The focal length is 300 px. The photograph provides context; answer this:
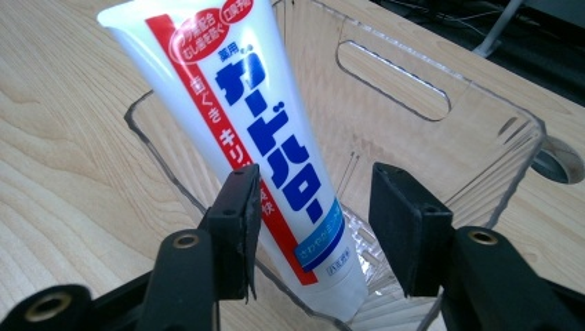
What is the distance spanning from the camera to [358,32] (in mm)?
124

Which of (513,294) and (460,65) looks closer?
(513,294)

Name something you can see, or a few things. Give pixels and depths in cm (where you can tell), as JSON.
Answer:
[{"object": "clear plastic bin", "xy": [442, 124]}, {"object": "toothpaste tube", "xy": [276, 138], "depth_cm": 10.0}]

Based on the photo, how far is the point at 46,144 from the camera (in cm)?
21.7

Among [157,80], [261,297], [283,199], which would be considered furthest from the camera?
[261,297]

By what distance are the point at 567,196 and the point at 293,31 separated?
23.6cm

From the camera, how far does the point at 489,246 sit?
0.207ft

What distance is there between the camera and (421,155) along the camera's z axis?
142mm

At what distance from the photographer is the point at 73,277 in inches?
6.63

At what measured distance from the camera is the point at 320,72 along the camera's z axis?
0.485ft

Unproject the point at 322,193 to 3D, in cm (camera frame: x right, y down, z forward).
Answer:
(1.3, 1.2, 12.6)

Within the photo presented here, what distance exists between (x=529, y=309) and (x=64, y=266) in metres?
0.21

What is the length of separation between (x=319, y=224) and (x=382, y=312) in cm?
7.5

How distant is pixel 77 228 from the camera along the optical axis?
0.605 ft

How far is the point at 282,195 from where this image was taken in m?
0.12

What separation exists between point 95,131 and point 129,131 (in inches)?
0.96

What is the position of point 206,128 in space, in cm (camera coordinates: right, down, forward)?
(-2.7, -1.1, 9.5)

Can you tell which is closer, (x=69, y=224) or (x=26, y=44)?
(x=69, y=224)
